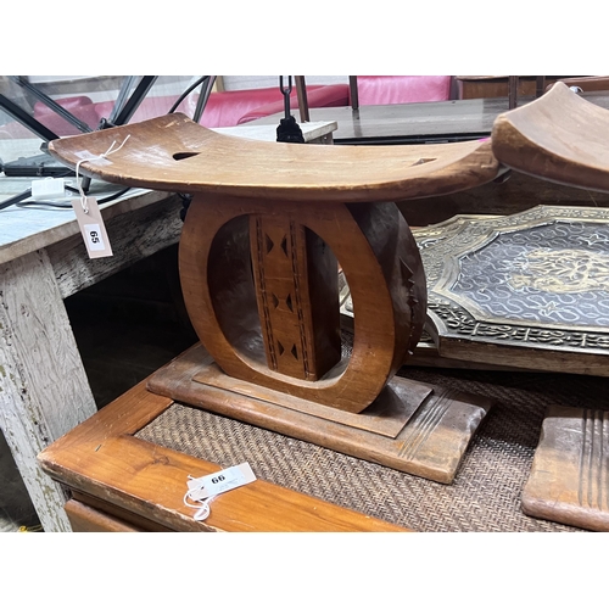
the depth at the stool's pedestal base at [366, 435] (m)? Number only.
0.770
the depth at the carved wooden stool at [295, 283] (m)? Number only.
0.768
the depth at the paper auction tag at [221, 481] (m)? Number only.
0.755
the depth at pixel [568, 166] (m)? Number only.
0.598
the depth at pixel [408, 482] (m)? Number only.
0.739
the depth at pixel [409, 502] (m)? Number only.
0.721
